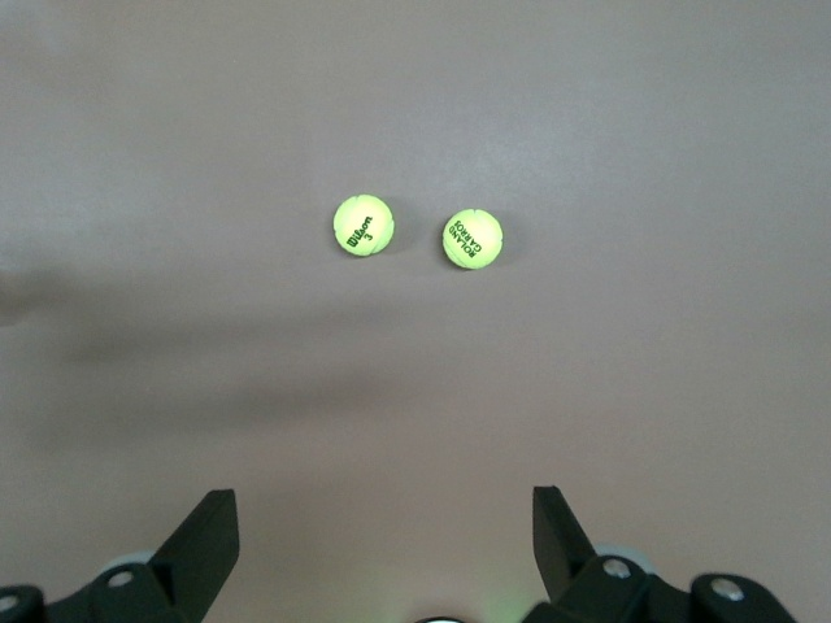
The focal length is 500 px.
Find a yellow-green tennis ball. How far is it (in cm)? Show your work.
Pixel: (471, 236)
Endpoints: (472, 209), (472, 268)
Size in the image = 268 − 209 = 59 px
True size ≈ 6.5 cm
Distance = focal length × true size ÷ size in the image = 500 × 6.5 ÷ 59 = 55.1 cm
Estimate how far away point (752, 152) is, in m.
0.597
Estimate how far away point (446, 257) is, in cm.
61.8
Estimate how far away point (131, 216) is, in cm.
60.7
